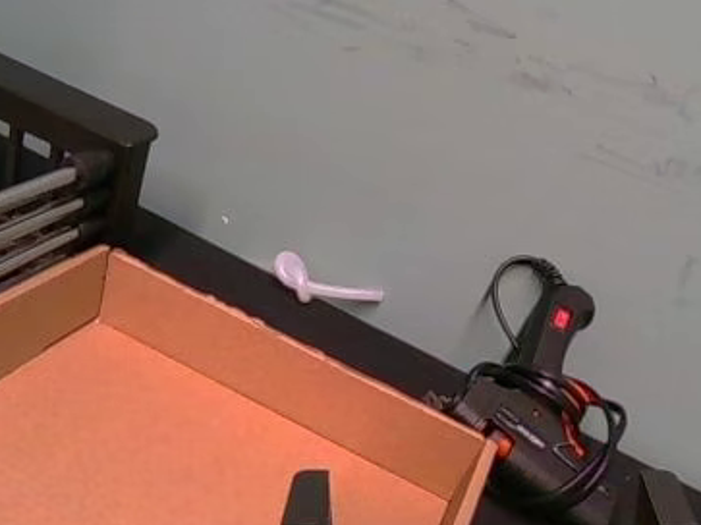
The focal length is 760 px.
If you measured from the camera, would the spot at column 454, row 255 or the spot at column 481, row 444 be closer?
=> spot at column 481, row 444
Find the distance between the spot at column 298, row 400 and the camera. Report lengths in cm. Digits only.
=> 35.2
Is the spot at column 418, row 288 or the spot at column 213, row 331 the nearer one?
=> spot at column 213, row 331
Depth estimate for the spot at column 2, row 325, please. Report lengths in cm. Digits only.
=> 31.8
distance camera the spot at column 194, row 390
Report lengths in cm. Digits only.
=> 35.8
